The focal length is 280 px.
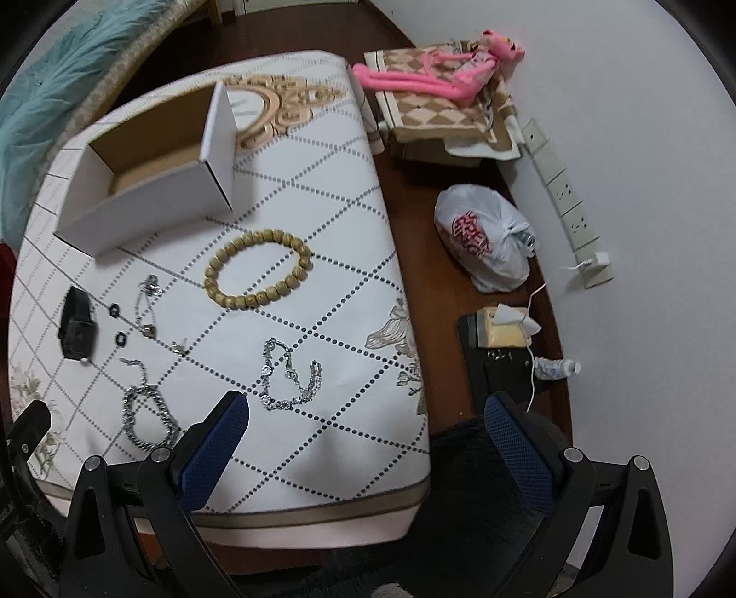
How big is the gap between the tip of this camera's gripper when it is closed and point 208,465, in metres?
0.08

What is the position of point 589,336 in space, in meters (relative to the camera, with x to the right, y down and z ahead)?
(0.526, 0.055, 0.516)

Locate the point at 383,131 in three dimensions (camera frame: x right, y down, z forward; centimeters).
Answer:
(4.4, -44.2, 59.1)

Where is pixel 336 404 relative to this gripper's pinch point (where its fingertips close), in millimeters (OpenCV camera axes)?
(-22, 29, 67)

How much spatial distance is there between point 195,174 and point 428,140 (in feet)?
1.93

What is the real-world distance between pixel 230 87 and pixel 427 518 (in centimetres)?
52.3

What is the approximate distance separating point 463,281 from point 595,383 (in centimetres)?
44.1

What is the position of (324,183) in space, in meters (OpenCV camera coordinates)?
(-0.036, -0.115, 0.233)

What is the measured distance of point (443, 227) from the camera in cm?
63.7

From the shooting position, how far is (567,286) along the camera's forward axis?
0.57 m

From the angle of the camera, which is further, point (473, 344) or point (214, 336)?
point (473, 344)

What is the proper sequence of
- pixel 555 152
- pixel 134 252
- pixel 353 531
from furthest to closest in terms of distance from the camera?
pixel 555 152
pixel 134 252
pixel 353 531

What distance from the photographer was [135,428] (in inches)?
6.67

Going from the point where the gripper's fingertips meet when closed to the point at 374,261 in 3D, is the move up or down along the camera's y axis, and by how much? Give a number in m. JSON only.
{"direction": "up", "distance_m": 0.077}

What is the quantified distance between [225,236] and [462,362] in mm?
607

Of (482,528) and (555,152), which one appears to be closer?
(482,528)

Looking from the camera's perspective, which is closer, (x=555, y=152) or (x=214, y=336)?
(x=214, y=336)

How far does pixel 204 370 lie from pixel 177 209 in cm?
13.6

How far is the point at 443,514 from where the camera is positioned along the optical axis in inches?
6.87

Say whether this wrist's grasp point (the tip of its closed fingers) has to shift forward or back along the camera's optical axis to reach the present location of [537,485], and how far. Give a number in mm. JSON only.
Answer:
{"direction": "back", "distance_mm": 67}

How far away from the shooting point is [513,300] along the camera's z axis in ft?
2.33

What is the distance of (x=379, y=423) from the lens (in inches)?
7.74

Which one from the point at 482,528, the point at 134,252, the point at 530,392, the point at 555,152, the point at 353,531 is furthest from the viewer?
the point at 530,392

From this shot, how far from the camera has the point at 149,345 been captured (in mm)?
187

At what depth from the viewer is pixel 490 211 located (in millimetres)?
590

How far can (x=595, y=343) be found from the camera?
19.49 inches

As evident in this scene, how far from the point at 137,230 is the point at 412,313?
593 mm
